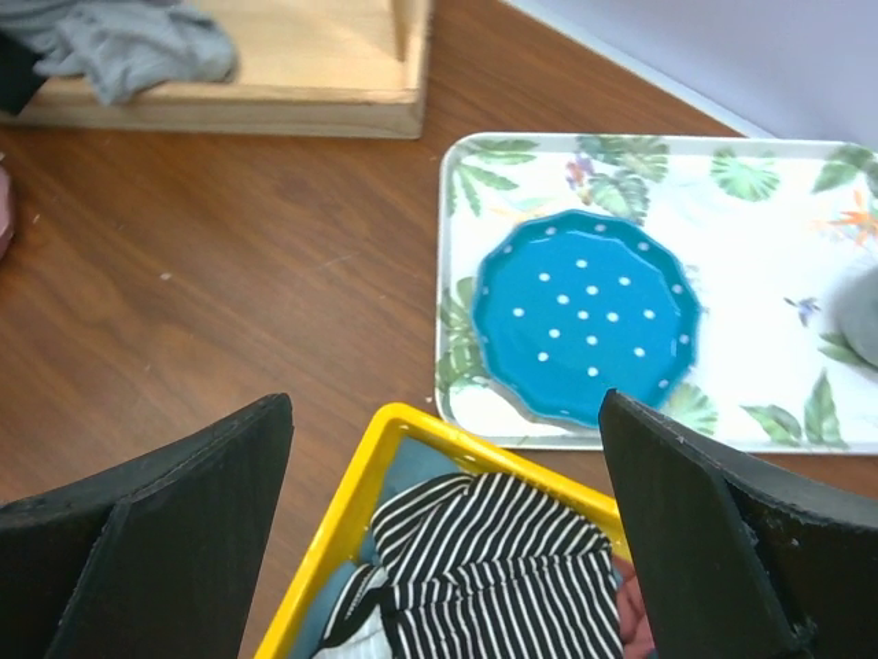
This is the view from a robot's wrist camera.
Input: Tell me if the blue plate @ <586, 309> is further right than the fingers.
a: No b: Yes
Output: b
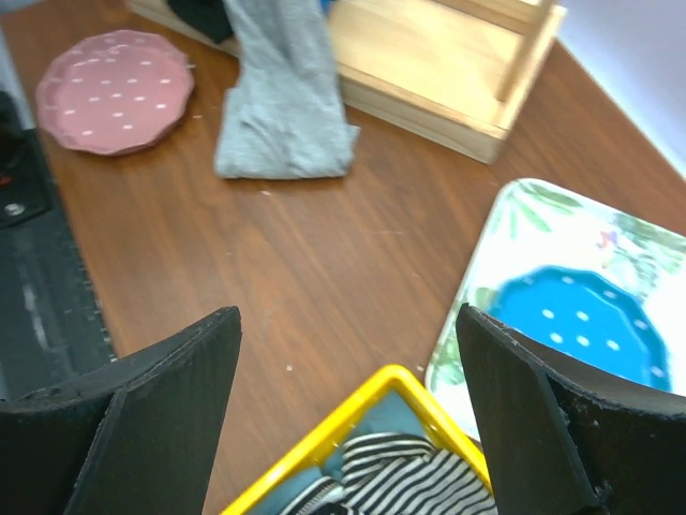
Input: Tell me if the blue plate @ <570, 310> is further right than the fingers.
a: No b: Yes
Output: b
